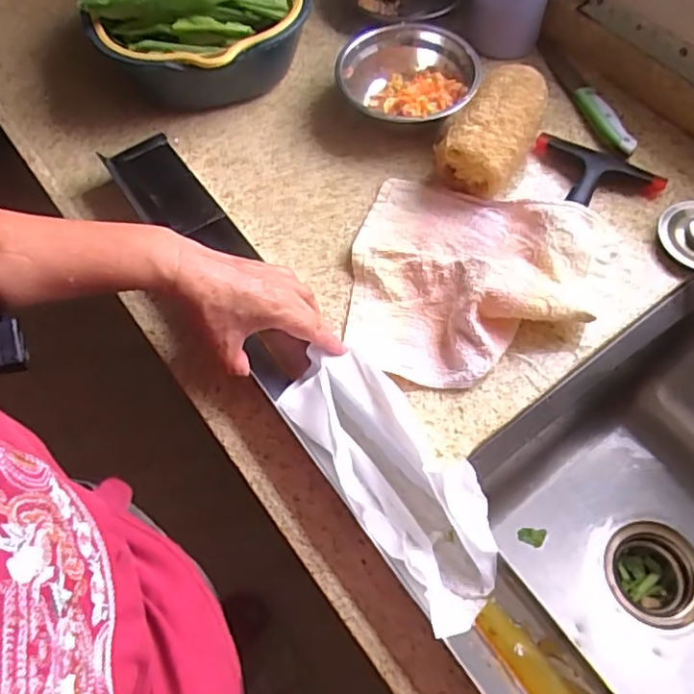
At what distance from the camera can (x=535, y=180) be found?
0.631 metres

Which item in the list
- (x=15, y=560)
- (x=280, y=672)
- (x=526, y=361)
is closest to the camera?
(x=15, y=560)

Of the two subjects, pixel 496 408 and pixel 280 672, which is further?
pixel 280 672

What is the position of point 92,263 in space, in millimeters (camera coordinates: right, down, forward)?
(-172, -56, 409)

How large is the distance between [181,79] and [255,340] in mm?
288

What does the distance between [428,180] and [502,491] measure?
13.71 inches

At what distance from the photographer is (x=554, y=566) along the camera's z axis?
0.668 m

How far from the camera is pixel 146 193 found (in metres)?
0.602

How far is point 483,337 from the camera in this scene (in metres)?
0.520

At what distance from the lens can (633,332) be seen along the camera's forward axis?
56.4 centimetres

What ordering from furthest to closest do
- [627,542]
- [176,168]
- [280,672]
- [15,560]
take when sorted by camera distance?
[280,672], [627,542], [176,168], [15,560]

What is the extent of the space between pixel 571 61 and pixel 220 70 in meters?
0.407

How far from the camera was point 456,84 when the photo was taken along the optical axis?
0.650m

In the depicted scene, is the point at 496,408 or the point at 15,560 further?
the point at 496,408

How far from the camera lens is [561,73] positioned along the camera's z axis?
2.379 feet

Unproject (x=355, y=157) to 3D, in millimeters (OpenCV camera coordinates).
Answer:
(9, -206, 656)

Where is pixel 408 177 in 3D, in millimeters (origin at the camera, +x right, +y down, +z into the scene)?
(65, -179, 639)

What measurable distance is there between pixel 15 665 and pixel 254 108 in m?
0.634

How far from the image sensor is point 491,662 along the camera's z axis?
41.3 centimetres

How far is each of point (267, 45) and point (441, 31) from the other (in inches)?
7.68

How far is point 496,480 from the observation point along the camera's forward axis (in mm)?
669

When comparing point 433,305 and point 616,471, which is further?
point 616,471

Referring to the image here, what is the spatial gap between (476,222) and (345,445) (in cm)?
26.6
